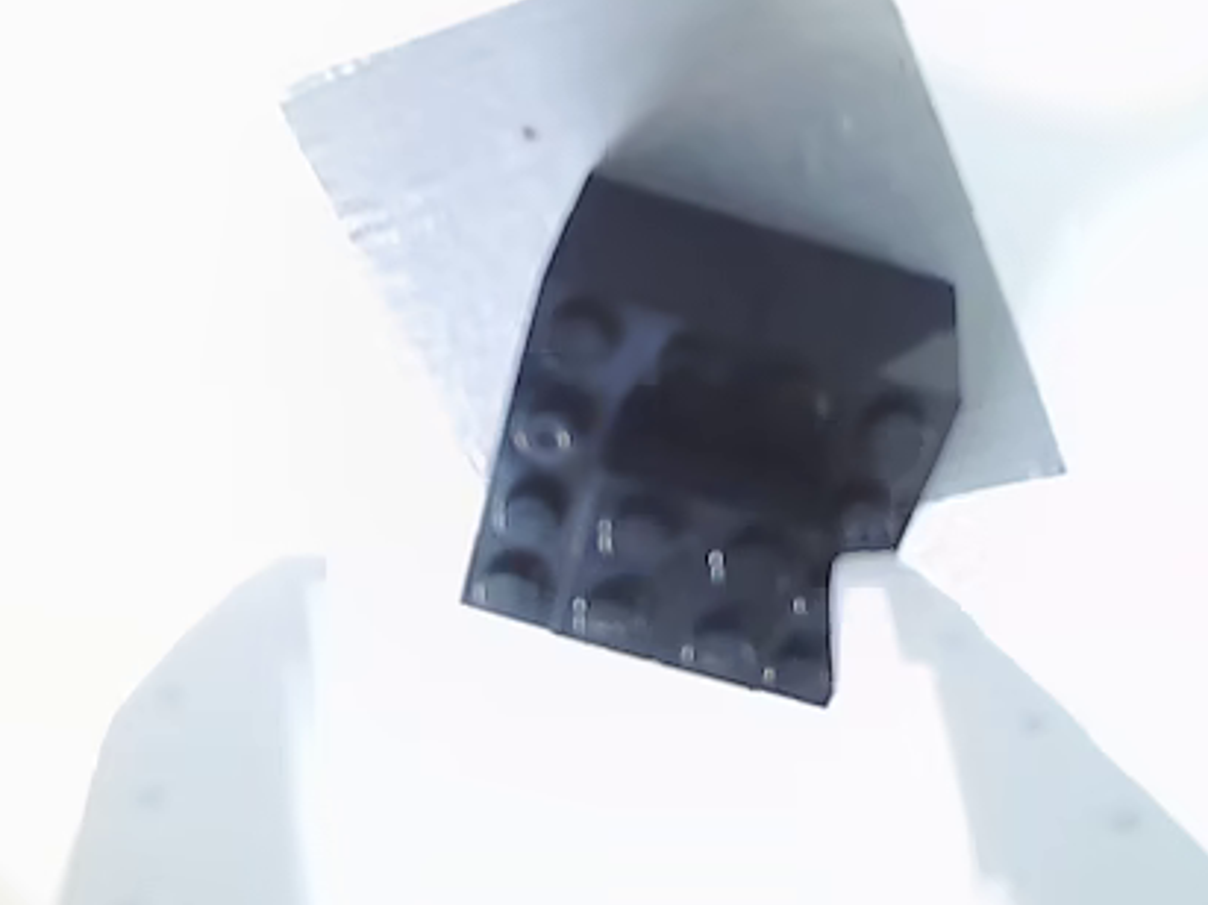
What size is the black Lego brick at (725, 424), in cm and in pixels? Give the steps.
Real size ~ 3.5 cm
Opposite edges: (656, 655), (784, 233)
Apparent size = sqrt((784 - 656)**2 + (655 - 233)**2) = 441 px
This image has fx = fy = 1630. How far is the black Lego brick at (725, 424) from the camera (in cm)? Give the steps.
Depth = focal length * real size / apparent size = 1630 * 3.5 / 441 = 12.9 cm
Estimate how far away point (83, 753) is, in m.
0.18
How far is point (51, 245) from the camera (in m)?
0.14
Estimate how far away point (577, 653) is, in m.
0.16
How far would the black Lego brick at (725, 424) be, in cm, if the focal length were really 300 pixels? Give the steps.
Depth = focal length * real size / apparent size = 300 * 3.5 / 441 = 2.4 cm
